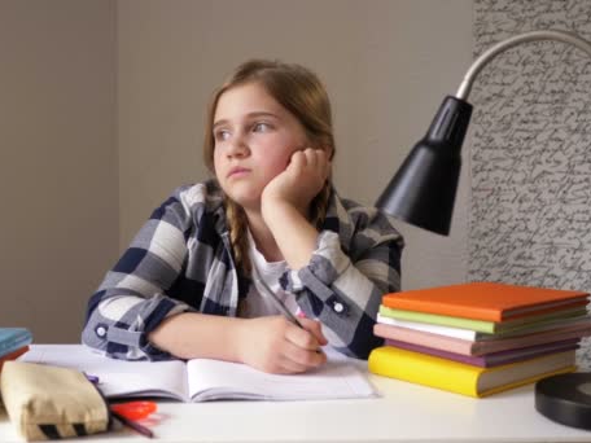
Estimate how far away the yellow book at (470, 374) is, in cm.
84.8
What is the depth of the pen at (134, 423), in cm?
66.4
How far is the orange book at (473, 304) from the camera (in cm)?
88.1
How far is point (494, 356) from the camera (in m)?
0.864
